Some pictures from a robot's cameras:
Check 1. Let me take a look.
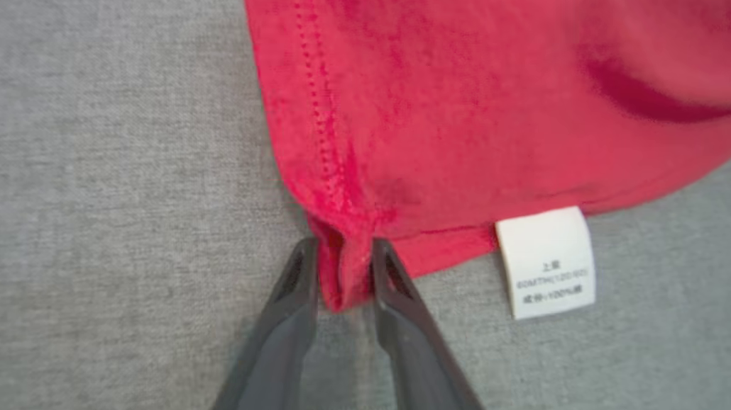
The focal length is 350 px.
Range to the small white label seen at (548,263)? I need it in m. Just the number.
0.106
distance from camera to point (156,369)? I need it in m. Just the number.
0.081
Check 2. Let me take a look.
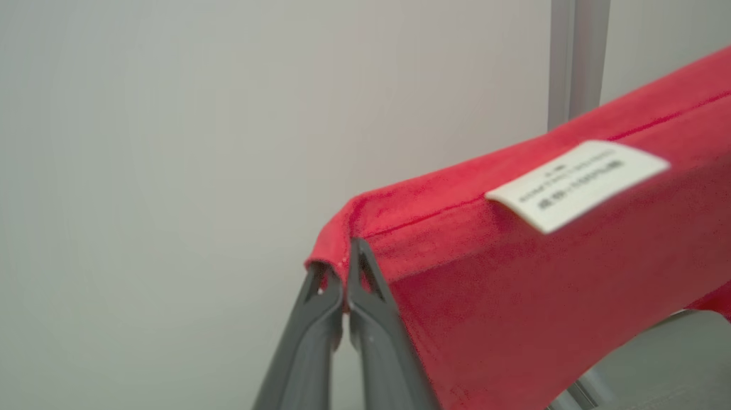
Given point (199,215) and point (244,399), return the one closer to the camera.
point (199,215)
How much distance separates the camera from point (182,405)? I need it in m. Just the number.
0.400
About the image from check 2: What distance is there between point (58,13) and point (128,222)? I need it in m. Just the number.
0.161
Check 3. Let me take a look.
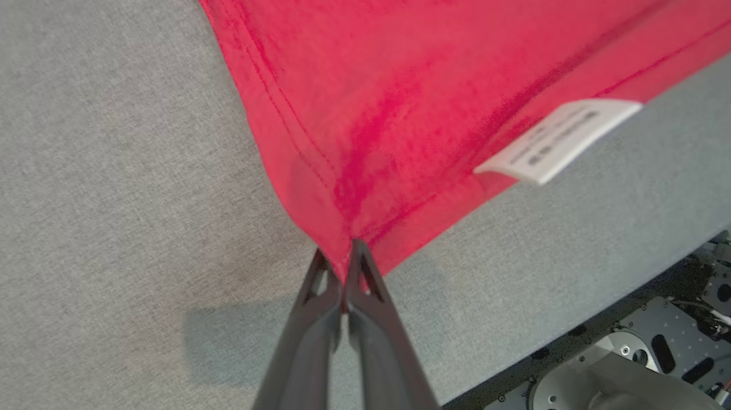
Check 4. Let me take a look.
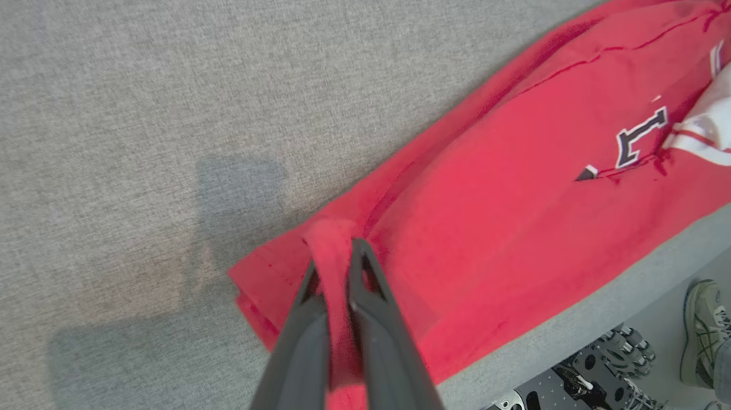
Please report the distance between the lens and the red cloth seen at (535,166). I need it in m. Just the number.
0.171
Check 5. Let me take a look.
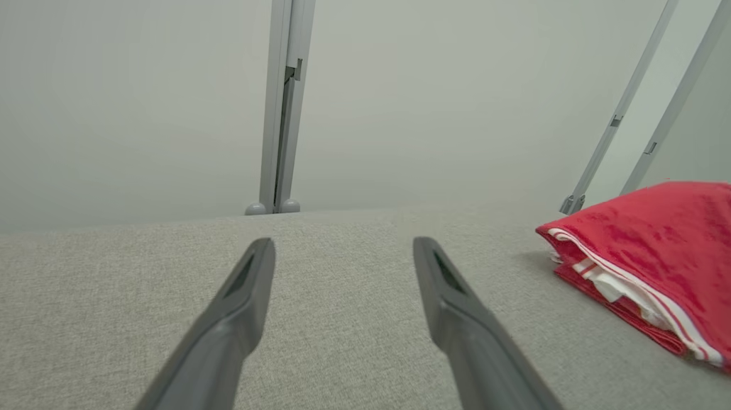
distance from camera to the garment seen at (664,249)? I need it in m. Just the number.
0.324
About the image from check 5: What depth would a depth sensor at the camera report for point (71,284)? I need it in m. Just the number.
0.219
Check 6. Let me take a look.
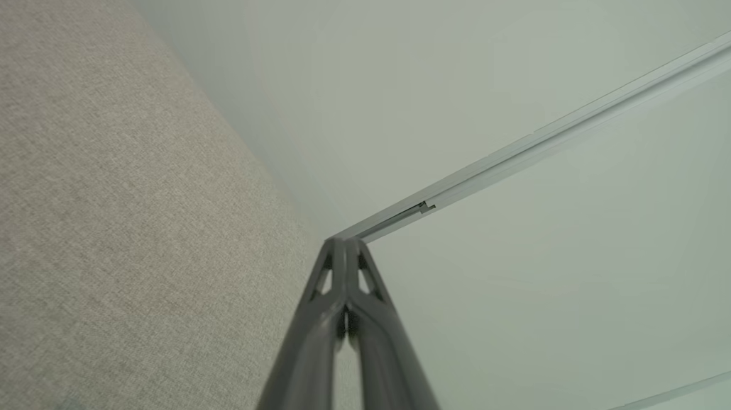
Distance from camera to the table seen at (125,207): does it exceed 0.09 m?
Yes
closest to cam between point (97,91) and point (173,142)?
point (97,91)
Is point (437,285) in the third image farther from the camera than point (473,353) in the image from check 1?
Yes
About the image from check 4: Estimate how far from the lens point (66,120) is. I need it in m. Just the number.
0.124
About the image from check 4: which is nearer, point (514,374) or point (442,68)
point (442,68)
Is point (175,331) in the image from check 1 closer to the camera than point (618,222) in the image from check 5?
Yes
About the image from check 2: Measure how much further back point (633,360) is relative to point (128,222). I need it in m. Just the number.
0.216
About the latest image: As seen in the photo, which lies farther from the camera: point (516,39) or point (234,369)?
point (516,39)
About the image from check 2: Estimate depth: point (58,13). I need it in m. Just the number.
0.209
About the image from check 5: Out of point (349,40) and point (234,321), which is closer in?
point (234,321)
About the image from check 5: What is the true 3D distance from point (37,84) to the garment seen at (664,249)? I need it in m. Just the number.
0.709
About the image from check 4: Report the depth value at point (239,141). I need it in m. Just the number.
0.146
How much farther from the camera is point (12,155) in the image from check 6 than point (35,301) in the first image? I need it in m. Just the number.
0.077
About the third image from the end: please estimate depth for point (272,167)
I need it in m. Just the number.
0.151
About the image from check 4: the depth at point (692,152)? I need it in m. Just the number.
0.235
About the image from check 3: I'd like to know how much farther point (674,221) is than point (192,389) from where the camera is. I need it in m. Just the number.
0.036
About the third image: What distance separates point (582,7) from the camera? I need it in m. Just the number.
0.186
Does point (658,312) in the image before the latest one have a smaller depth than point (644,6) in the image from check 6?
Yes
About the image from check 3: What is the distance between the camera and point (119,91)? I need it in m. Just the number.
0.169
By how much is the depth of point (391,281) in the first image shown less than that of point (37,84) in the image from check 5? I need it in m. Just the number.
0.315
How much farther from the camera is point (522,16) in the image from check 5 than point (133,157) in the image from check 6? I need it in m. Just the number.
0.484
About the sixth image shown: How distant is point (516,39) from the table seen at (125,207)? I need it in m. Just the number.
0.559
